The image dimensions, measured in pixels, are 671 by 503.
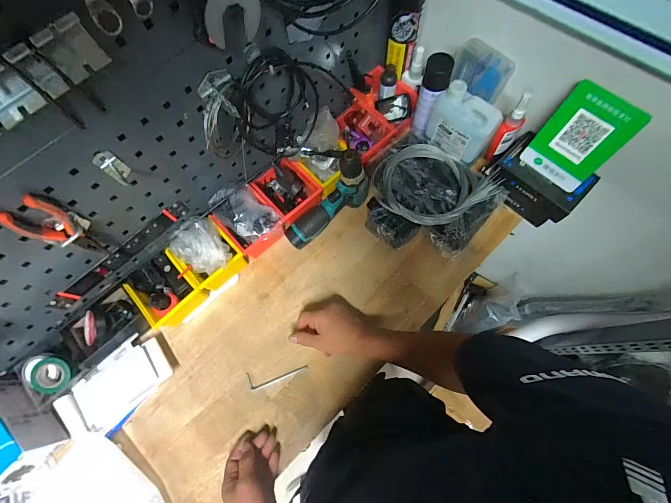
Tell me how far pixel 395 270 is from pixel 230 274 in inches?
13.59

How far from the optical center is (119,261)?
1.973 ft

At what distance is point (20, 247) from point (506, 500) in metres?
0.620

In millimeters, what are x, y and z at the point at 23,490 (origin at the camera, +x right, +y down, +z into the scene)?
(-544, 416, 568)

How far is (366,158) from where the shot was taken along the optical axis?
0.712m

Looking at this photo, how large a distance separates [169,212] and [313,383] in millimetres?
414

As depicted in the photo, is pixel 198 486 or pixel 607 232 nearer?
pixel 198 486

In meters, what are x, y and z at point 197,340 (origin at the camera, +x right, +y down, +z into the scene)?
(-0.274, 0.177, 0.646)

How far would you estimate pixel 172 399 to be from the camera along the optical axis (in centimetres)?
62.0

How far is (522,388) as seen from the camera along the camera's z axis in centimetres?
25.9

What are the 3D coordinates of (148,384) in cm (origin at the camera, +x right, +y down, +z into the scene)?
(-34.7, 24.6, 60.4)

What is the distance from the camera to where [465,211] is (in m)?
0.632

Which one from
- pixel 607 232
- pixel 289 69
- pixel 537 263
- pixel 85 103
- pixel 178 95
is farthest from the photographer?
pixel 537 263

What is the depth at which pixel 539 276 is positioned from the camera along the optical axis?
3.113ft

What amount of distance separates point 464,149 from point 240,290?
1.736ft

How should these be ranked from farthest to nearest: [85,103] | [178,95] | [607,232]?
[607,232] > [178,95] > [85,103]

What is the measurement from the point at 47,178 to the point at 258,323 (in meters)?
0.396

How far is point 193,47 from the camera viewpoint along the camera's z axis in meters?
0.435

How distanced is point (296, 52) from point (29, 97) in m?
0.376

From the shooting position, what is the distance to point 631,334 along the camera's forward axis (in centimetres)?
76.4

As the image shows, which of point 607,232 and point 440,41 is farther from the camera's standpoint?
point 607,232

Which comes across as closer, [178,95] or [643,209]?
[178,95]

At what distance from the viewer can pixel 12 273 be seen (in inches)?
18.56
